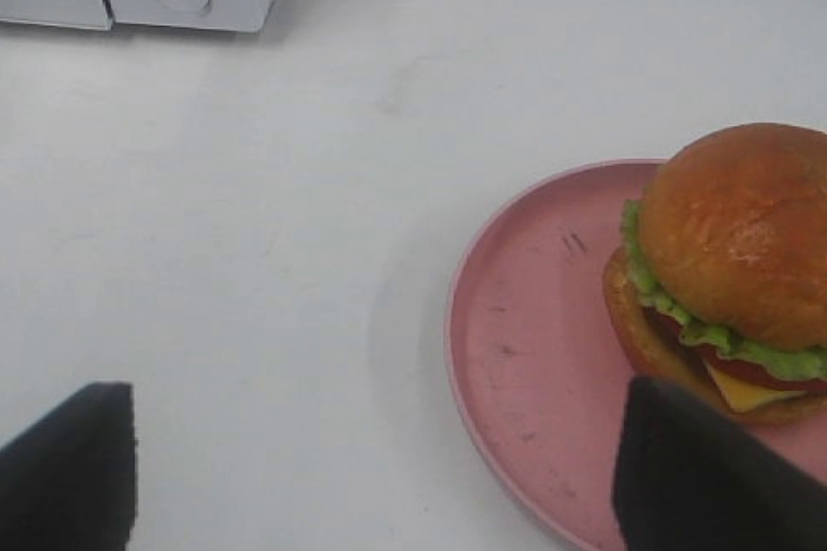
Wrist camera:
Q1. On which side, left or right, of the fingers is the burger near (773,246)?
A: right
B: left
A1. A

Q2. what sideways move puts the gripper in line with the pink plate near (529,357)?
A: right 7.4 centimetres
B: left 7.4 centimetres
A2. A

Q3. Is the burger near (773,246) beyond where the jaws end up after a 30 centimetres advance along their pointing direction?
A: No
B: Yes
A3. A

Q4. How far must I push the gripper forward so the fingertips line up with the pink plate near (529,357)?
A: 75.9 centimetres
B: 42.0 centimetres
C: 23.2 centimetres
A4. C

